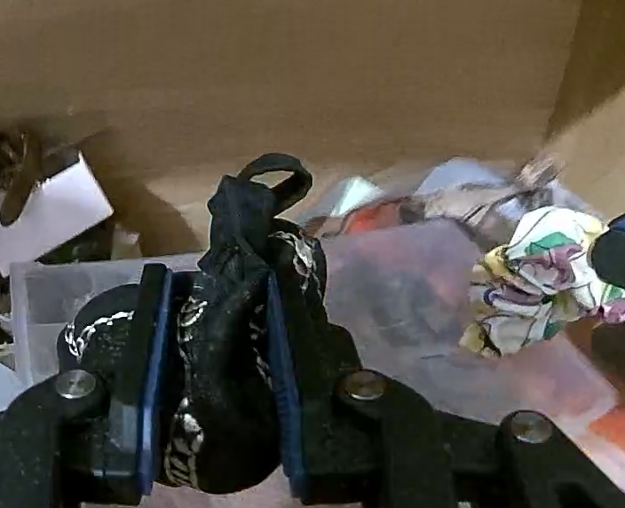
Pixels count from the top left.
1. which is nearer, the spot at pixel (207, 377) or the spot at pixel (481, 311)
the spot at pixel (207, 377)
2. Give me the range from the camera to the spot at pixel (358, 265).
355 millimetres
3. I want the one farther from the camera, the spot at pixel (481, 449) or the spot at pixel (534, 235).
the spot at pixel (534, 235)
4. Let me know the depth of the spot at pixel (375, 382).
87 millimetres
5. What is the distance between the camera and the spot at pixel (577, 219)?
179 millimetres
